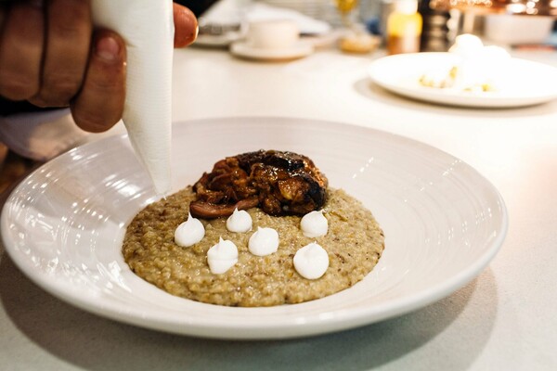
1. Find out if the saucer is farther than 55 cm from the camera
Yes.
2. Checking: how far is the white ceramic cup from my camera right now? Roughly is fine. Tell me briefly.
The depth is 130 cm.
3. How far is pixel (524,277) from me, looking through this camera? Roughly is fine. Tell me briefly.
About 59 cm from the camera.
